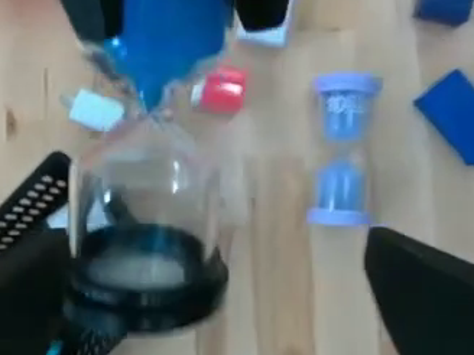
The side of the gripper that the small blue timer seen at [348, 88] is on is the right.
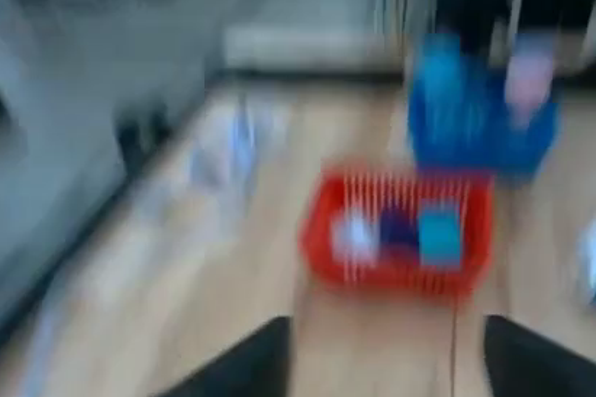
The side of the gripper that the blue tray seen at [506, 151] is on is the right.
